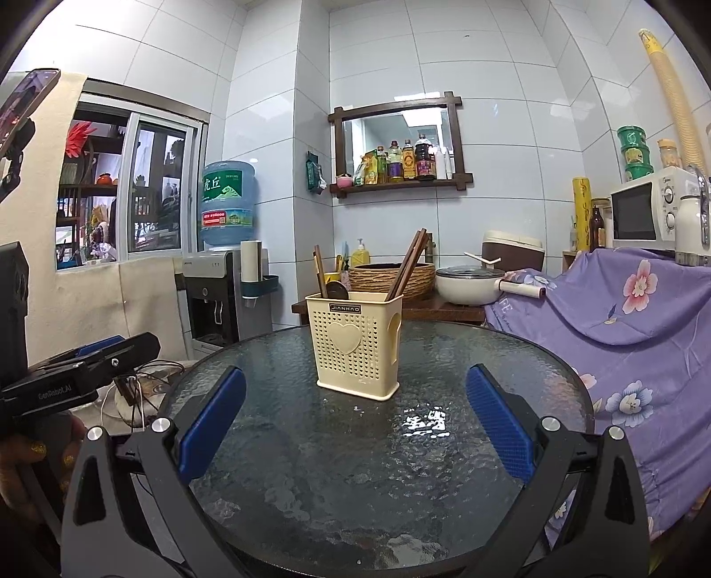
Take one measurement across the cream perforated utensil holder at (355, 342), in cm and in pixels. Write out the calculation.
Real span ≈ 16.8 cm
Edge pixels: (352, 394), (354, 291)
Span in the image = √((354 − 352)² + (394 − 291)²) = 103 px
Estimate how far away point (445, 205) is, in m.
1.32
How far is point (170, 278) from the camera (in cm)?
106.7
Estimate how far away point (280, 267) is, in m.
1.24
